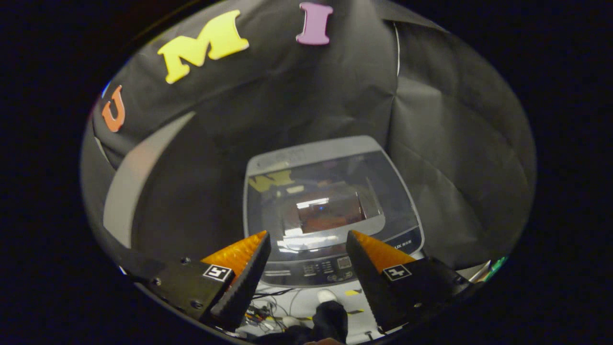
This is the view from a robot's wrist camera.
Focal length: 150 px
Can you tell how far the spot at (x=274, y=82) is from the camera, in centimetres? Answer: 44.1 cm, roughly.
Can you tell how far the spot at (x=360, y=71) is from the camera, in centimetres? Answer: 43.8 cm, roughly.
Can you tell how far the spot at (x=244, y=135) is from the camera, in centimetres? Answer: 60.5 cm, roughly.
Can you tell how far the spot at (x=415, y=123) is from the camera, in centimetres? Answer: 49.6 cm, roughly.
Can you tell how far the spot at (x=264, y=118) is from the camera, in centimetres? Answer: 56.2 cm, roughly.
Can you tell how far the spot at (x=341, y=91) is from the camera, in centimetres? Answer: 52.0 cm, roughly.
